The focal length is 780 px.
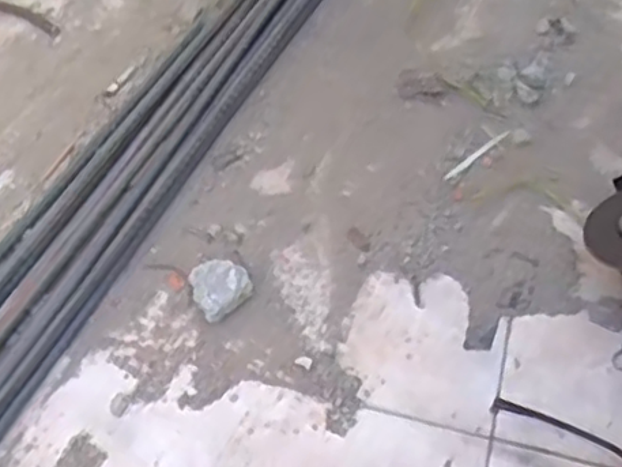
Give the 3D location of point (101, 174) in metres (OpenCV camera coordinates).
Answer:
(-0.198, -0.055, 0.739)

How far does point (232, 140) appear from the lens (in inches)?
30.64

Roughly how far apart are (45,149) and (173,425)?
0.326 metres

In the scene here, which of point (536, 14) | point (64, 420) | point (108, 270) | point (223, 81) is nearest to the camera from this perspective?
point (64, 420)

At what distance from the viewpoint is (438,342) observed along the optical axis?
665mm

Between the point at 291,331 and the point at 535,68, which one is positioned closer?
the point at 291,331

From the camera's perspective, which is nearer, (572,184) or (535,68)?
(572,184)

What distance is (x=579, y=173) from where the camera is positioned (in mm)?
760

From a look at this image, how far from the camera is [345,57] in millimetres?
854

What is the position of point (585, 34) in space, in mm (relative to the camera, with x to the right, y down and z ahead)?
(312, -226, 886)

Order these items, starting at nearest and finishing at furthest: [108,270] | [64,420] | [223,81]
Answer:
[64,420] → [108,270] → [223,81]

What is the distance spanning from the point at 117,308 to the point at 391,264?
0.245 meters

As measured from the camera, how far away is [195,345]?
66.4 centimetres

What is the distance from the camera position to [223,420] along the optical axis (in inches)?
24.70

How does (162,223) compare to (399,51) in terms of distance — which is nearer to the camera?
(162,223)

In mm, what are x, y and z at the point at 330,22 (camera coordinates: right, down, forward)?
(21, -237, 879)

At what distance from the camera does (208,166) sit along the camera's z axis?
2.494 feet

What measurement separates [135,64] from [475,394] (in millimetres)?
491

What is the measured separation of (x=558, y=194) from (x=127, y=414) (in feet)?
1.446

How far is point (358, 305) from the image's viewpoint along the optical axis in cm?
68.3

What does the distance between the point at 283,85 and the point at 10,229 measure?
0.305 metres

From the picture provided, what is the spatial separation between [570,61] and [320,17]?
279 mm

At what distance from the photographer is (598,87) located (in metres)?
0.829
